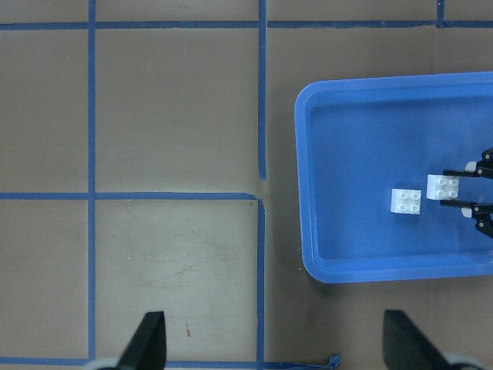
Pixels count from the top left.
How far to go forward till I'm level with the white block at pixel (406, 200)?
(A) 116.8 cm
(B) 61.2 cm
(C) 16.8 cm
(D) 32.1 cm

(D)

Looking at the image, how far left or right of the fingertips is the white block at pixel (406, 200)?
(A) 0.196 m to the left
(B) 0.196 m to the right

(B)

